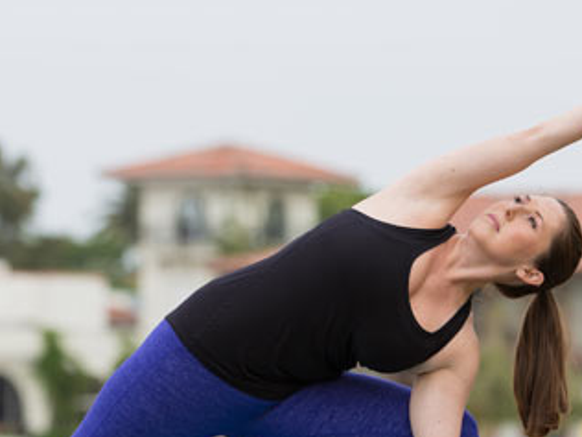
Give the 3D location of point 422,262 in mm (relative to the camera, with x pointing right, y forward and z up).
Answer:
(399, 5362, -134)

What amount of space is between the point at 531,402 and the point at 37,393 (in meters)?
47.1

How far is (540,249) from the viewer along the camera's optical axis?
5.43 meters

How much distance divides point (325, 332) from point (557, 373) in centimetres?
92

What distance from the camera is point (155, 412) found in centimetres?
538

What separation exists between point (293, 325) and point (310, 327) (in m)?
0.05

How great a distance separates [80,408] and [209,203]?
888 cm

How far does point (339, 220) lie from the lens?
5485 mm

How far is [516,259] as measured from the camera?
540 centimetres

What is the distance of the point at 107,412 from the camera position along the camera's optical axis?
214 inches

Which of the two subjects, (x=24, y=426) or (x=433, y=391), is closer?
(x=433, y=391)

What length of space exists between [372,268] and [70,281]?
49466 millimetres

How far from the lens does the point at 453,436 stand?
546 centimetres

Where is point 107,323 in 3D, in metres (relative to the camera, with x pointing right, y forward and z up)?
(-5.93, 56.84, -3.40)

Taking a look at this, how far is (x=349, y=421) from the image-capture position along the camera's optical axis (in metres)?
5.55

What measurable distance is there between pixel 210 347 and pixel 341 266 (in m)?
0.47

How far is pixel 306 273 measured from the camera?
5.34 m

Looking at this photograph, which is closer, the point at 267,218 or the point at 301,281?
the point at 301,281

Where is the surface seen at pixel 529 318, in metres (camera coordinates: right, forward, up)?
(0.78, 5.80, -0.33)

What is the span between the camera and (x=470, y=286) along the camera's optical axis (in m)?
5.49

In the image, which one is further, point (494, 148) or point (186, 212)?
point (186, 212)
